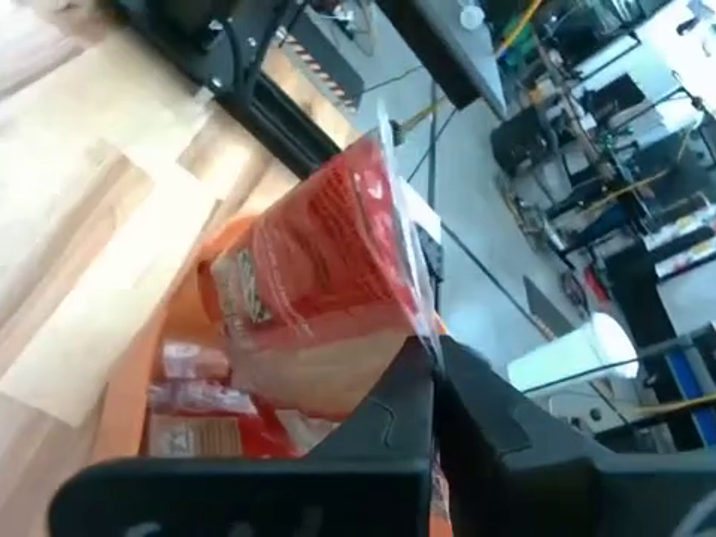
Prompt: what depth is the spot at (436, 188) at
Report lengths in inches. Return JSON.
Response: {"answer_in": 115}

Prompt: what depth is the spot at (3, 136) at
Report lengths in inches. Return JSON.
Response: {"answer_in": 11}

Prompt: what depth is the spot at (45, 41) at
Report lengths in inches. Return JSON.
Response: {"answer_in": 13}

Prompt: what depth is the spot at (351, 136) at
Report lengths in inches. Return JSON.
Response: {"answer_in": 24}

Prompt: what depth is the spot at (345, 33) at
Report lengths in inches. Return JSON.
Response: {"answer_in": 118}

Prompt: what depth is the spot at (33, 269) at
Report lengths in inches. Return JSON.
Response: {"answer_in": 11}

